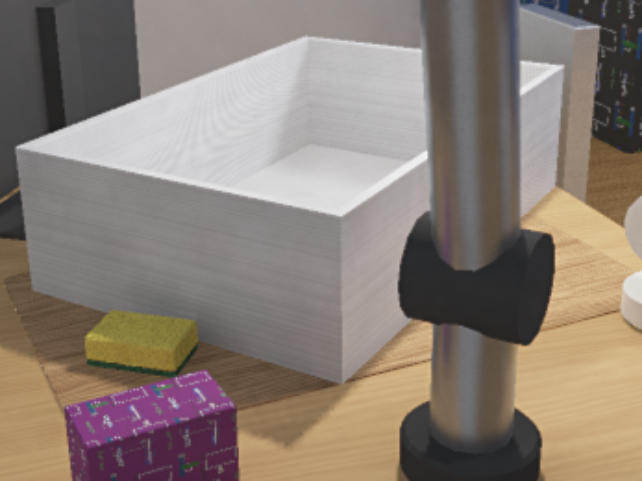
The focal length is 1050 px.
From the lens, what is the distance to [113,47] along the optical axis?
4.924ft

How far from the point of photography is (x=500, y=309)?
764mm

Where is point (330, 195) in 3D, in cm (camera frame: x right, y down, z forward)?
(1.2, -6.2, 143.7)

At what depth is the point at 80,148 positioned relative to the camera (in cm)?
118.7

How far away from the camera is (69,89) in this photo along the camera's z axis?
1.33 metres

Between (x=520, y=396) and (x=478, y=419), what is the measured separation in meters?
0.17

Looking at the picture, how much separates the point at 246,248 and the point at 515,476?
0.33 meters

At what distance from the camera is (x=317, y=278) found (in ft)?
3.17

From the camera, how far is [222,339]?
105.5 cm

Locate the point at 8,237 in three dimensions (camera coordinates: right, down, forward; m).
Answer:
(-0.394, -0.003, 1.319)

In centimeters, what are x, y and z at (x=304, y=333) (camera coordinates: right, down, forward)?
(-1.6, 8.8, 99.8)

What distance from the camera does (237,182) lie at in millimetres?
1484

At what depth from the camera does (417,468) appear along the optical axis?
844 mm

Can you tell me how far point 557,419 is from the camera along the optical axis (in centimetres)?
94.6
